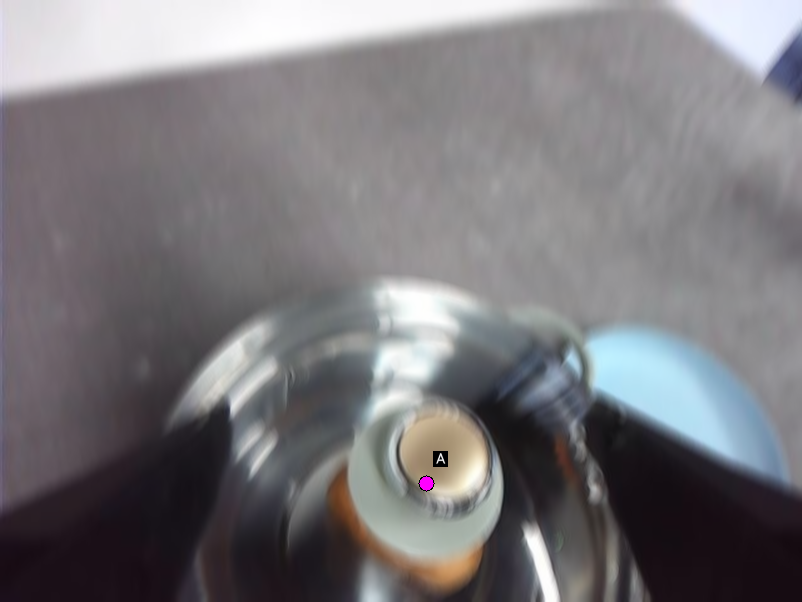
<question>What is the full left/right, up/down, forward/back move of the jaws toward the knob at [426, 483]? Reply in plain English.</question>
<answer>I can touch the knob at [426, 483] with my fingertips by moving 0.7 centimetres right, 7.9 centimetres down and 7.7 centimetres forward.</answer>
